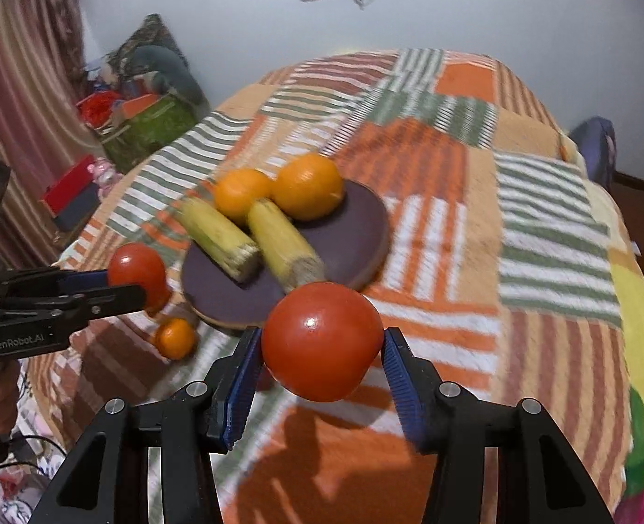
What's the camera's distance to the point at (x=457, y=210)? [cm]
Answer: 23.5 centimeters.
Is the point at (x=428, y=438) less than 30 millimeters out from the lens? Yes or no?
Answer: No.
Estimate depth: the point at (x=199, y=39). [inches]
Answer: 43.8 inches.
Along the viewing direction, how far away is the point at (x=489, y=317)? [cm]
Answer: 16.6 centimeters.
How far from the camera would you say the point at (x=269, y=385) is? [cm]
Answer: 16.7 centimeters.
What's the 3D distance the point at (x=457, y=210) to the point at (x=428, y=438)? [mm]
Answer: 218 millimeters.
